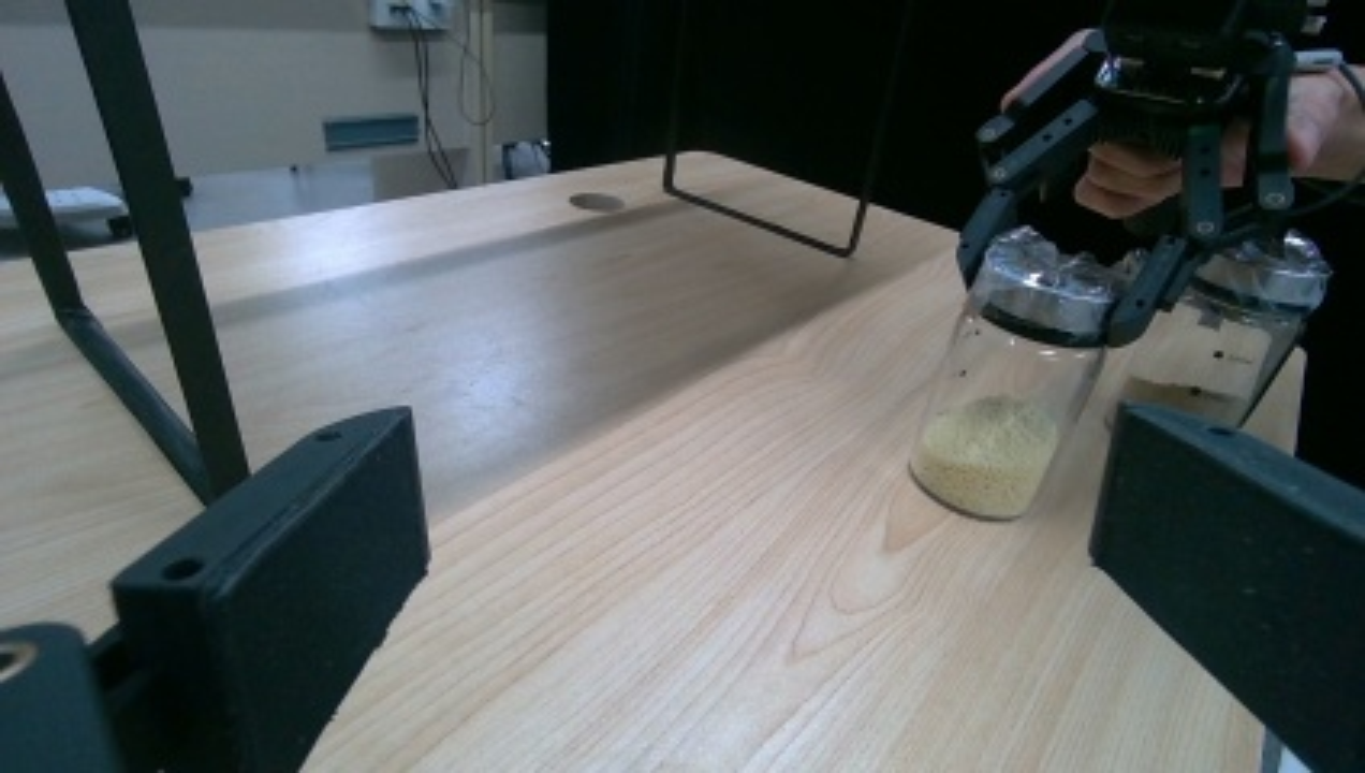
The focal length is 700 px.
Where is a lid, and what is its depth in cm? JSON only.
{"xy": [1044, 294], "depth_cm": 29.7}
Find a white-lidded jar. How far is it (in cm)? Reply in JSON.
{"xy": [1012, 384], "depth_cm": 32.0}
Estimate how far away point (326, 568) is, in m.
0.072
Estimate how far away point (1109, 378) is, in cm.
52.5
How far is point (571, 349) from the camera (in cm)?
46.6
